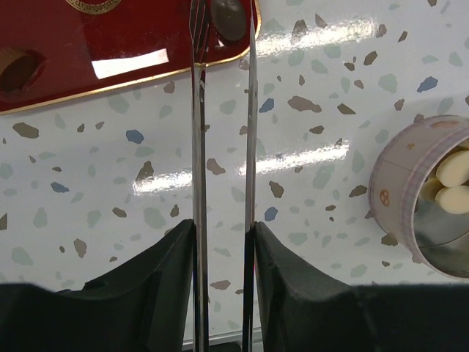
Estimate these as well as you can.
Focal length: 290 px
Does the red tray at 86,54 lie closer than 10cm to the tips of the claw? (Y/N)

N.

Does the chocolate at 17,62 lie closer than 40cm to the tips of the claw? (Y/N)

Y.

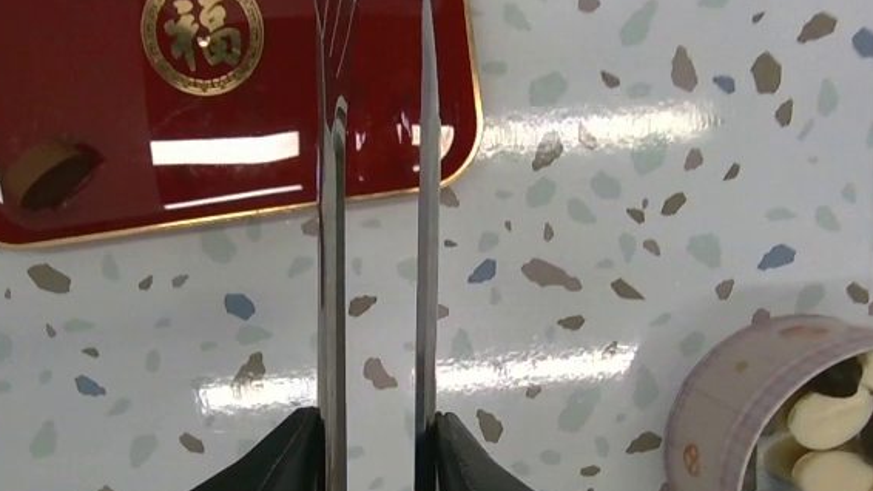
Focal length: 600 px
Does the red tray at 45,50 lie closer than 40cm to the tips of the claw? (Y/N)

Y.

